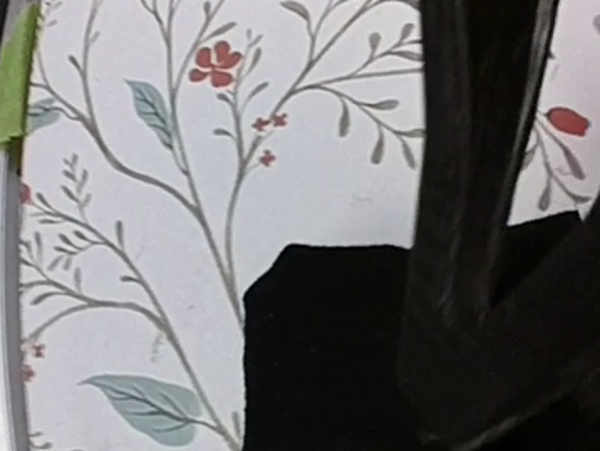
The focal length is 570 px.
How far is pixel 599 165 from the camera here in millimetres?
125

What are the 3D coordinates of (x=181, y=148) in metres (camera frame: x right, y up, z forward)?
(-0.032, 0.021, 0.151)

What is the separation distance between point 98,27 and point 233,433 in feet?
0.441

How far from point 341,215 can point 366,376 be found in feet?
0.171

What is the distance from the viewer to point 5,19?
0.718 ft

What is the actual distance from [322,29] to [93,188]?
3.05 inches

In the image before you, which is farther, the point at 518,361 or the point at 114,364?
the point at 114,364

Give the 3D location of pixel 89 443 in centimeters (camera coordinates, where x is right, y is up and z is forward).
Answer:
(-5.4, -5.3, 13.0)

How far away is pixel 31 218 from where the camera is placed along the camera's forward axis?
156 mm

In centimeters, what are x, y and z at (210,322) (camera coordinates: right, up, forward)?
(-2.1, -2.3, 13.3)

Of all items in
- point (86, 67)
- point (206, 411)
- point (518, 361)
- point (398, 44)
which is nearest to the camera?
point (518, 361)

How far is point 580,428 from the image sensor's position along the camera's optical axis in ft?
0.294

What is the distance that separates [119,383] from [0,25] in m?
0.174

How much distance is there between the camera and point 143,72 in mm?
164

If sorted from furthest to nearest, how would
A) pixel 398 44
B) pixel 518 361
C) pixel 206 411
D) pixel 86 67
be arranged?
pixel 86 67 > pixel 398 44 > pixel 206 411 > pixel 518 361

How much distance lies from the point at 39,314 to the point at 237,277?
0.059 metres

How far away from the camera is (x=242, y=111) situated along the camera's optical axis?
0.494ft

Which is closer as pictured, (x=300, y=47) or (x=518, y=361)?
(x=518, y=361)

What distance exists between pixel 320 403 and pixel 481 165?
4.9 cm

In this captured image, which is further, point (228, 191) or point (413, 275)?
point (228, 191)

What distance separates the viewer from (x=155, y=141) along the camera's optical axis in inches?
6.06

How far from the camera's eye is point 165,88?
0.523 ft

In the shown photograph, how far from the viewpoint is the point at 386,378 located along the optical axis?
89 mm
